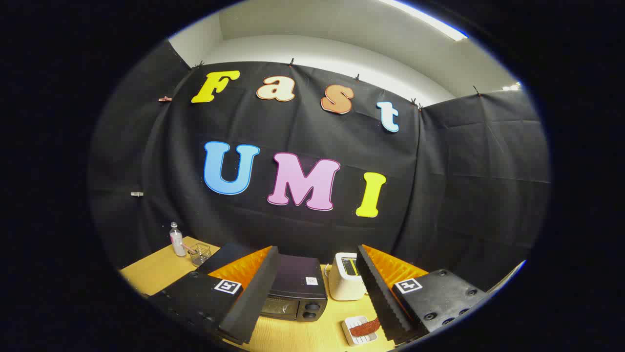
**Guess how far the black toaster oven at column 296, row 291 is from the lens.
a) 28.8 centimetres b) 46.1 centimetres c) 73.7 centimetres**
a)

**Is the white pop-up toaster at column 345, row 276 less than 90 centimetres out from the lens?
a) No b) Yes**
b)

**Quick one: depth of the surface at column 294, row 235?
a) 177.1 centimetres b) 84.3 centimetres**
b)

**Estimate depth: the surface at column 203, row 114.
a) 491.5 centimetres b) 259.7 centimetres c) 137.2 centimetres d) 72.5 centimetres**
d)

